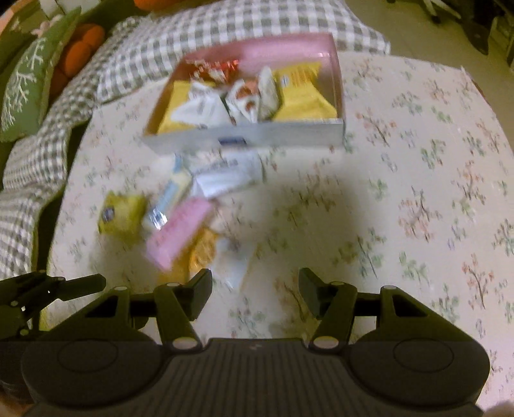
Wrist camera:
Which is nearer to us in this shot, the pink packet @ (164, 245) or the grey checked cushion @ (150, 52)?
pink packet
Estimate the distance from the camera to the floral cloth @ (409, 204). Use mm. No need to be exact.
209
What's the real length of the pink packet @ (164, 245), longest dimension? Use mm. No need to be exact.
84
